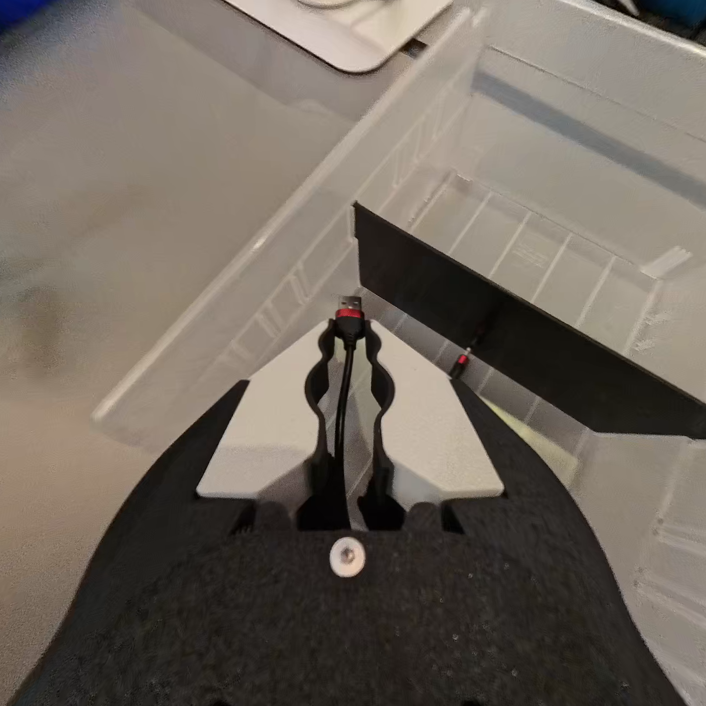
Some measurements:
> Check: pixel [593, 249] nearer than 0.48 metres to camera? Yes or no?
yes
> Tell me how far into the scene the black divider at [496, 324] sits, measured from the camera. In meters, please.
approximately 0.159 metres
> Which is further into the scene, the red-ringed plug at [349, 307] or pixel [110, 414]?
the red-ringed plug at [349, 307]
